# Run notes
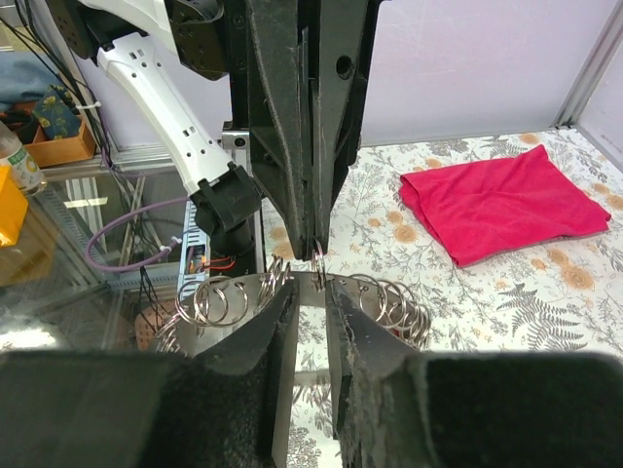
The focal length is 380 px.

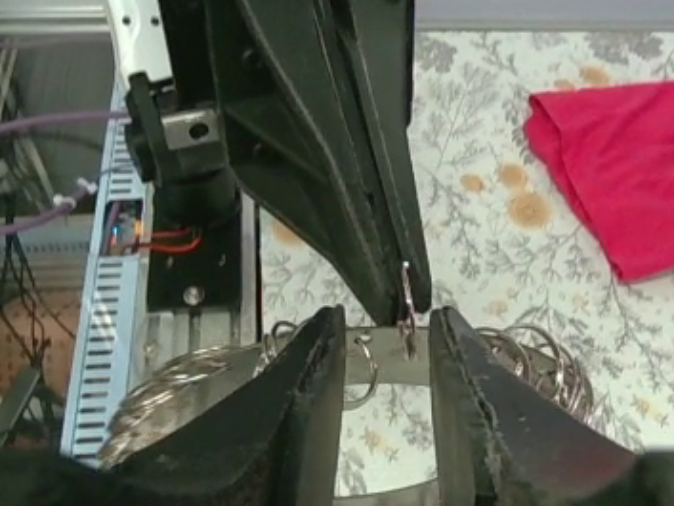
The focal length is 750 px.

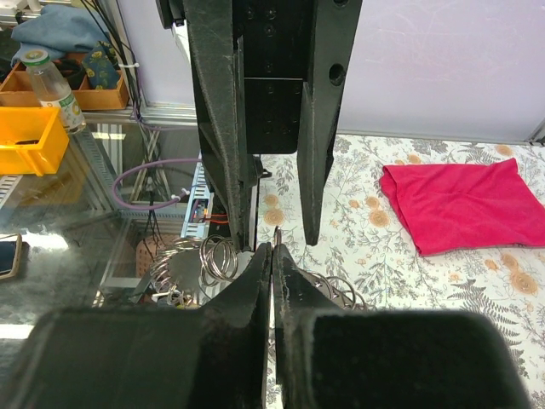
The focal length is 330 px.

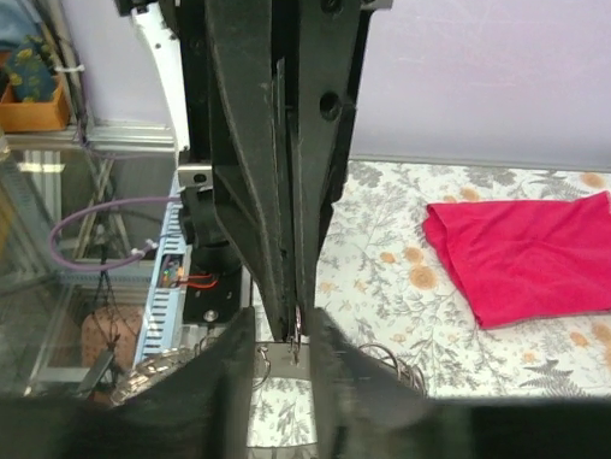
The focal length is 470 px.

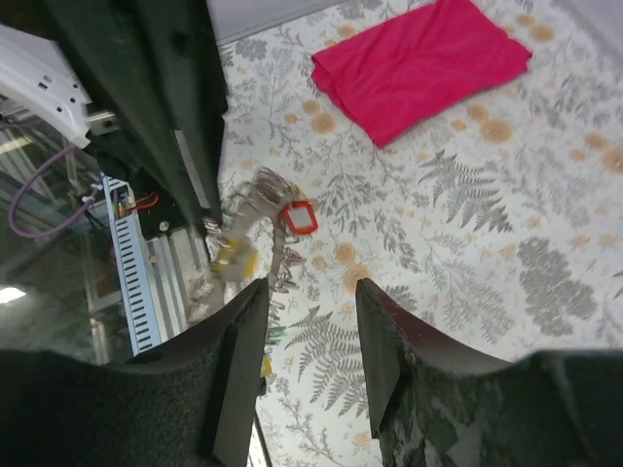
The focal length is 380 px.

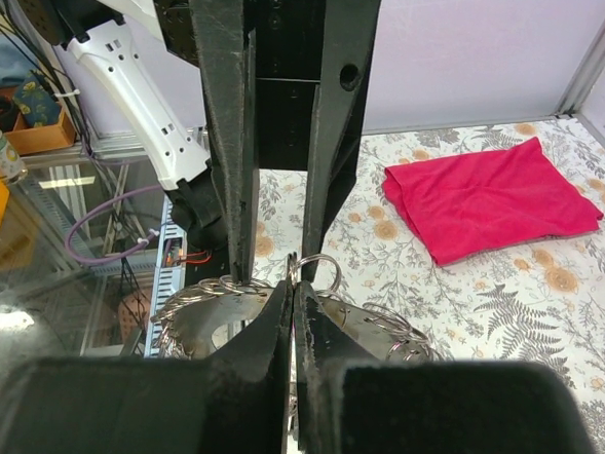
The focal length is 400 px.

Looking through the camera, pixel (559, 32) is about 76 centimeters away.
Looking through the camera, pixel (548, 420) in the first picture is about 3 centimeters away.
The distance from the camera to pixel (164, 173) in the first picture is 75 centimeters.
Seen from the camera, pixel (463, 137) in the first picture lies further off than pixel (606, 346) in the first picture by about 31 centimeters.
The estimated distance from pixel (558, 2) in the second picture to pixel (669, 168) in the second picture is 29 centimeters.
